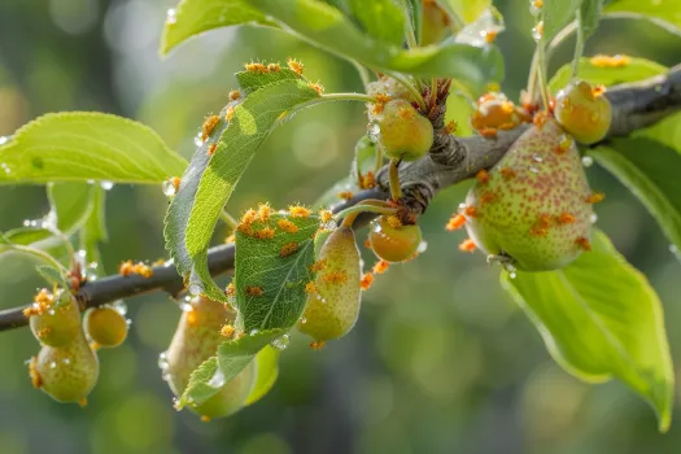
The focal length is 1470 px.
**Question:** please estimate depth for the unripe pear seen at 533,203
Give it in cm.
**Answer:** 42.8 cm

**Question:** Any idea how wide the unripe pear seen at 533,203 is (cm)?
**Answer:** 3.6 cm

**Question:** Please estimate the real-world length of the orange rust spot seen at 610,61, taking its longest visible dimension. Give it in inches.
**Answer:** 0.6 in

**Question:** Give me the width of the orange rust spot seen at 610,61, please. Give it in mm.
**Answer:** 4 mm

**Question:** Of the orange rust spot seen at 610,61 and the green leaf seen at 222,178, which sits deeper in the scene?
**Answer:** the orange rust spot

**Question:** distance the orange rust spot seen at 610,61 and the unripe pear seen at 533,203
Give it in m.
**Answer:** 0.105 m

